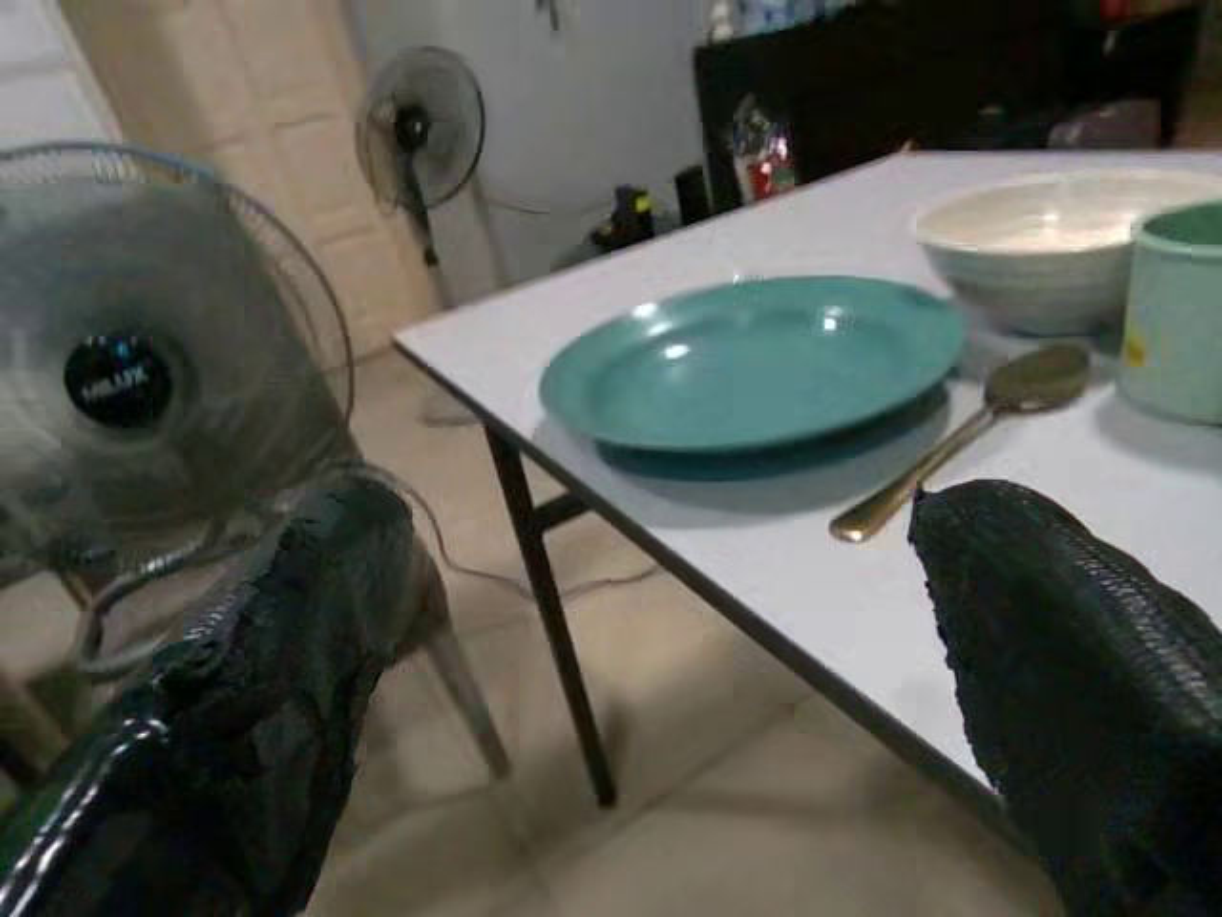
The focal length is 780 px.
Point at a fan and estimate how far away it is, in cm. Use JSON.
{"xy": [176, 352], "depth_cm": 80.9}
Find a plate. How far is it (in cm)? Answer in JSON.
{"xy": [757, 363], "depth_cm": 45.9}
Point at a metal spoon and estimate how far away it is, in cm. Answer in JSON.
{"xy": [1051, 377], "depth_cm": 37.8}
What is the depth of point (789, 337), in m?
0.48
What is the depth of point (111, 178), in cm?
81.2
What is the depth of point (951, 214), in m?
0.48
